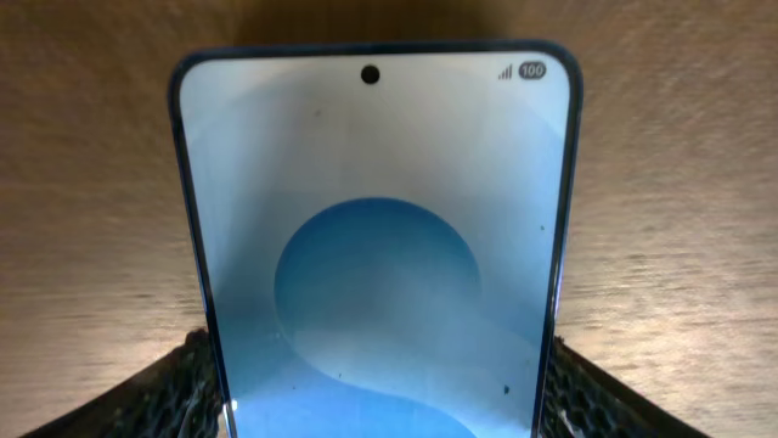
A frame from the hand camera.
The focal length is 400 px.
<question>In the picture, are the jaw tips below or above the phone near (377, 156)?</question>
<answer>below</answer>
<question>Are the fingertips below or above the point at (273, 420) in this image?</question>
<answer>above</answer>
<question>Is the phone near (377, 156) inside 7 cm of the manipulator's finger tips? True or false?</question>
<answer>true</answer>
